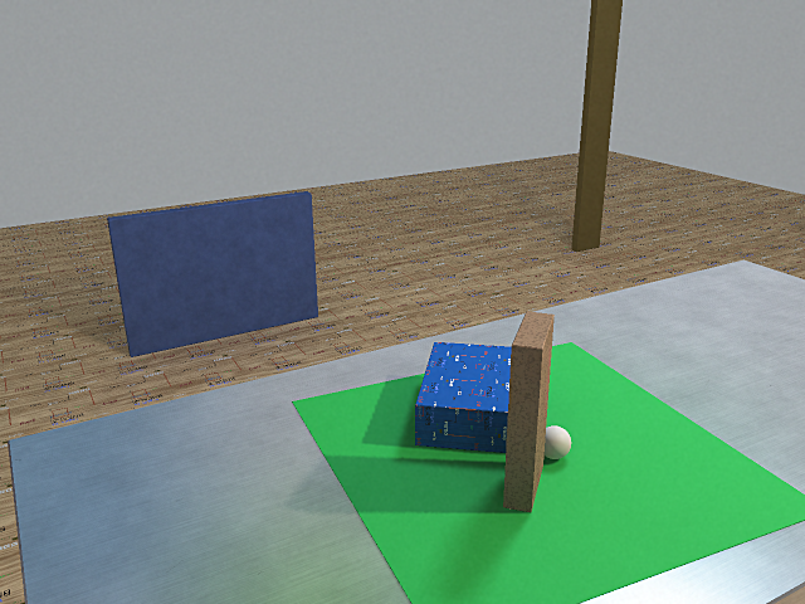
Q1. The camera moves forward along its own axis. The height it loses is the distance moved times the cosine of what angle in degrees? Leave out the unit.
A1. 68

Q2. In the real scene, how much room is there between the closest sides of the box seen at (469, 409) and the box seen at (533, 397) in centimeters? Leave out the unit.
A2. 1.3

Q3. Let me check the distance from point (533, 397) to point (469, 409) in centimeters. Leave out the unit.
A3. 12.8

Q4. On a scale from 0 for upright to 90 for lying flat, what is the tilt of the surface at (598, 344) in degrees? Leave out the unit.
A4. 90

